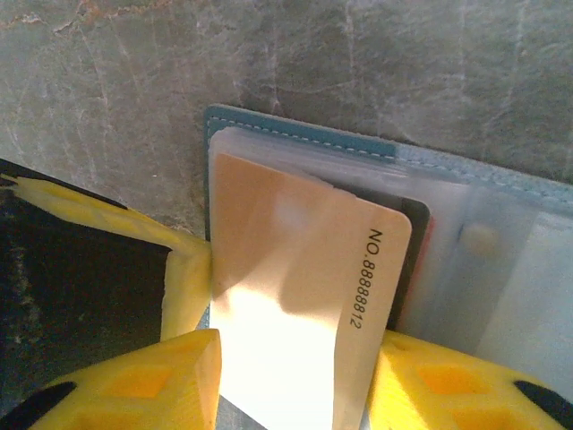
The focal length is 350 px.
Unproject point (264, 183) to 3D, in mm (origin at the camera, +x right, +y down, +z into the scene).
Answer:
(-6, -7, 88)

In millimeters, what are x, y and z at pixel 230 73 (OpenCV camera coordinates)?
(-17, -40, 101)

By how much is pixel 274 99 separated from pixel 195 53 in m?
0.03

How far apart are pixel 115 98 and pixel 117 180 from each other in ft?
0.11

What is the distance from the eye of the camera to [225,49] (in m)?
0.10

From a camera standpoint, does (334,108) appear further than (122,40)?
No

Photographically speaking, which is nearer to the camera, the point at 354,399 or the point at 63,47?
the point at 354,399

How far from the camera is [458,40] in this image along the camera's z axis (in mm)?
70

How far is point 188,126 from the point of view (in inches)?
4.53

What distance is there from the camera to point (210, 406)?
8.5 cm

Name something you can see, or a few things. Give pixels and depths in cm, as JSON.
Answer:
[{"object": "card holder", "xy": [295, 134], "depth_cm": 9.1}, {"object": "pale credit card", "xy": [286, 260], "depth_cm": 9.1}]

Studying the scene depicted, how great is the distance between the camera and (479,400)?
59 millimetres

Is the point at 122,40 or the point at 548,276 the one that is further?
the point at 122,40

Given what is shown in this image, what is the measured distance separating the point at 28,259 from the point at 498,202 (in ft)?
0.31

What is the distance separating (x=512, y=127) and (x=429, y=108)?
17 millimetres

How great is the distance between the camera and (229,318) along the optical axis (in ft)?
0.36

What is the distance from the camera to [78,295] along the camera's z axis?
72mm

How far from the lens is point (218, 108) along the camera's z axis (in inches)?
4.13
